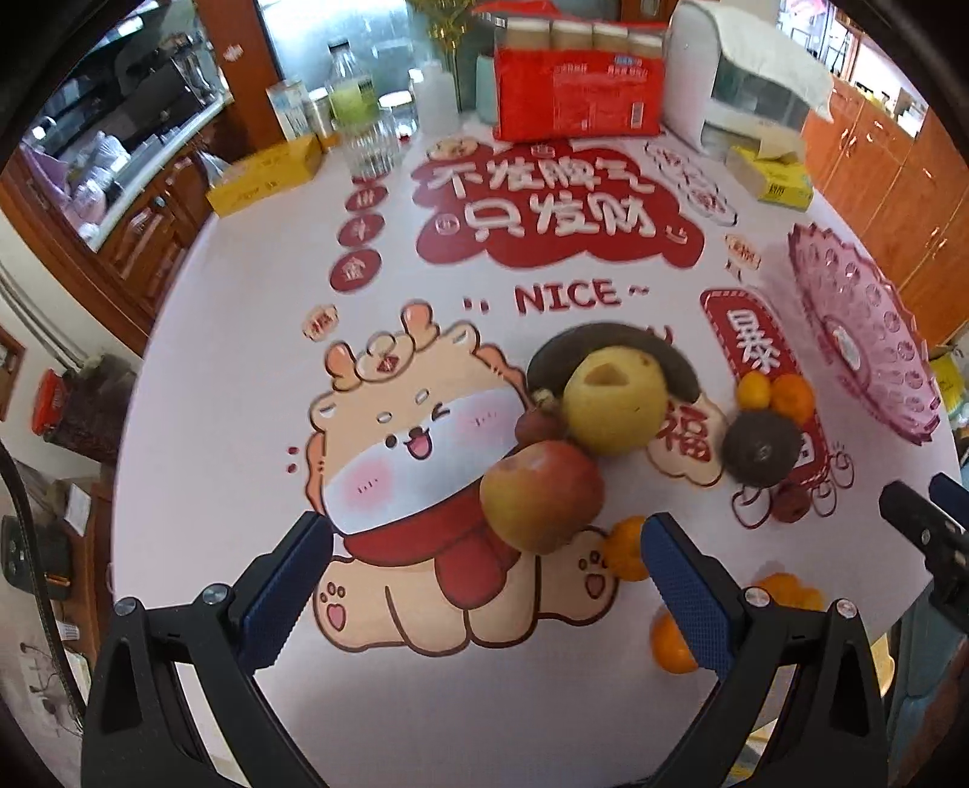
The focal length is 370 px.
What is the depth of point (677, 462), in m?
0.241
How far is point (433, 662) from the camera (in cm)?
19.8
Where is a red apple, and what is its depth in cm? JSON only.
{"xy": [542, 496], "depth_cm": 18.2}
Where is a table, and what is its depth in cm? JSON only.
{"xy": [212, 376], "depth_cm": 29.9}
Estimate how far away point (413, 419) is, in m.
0.267
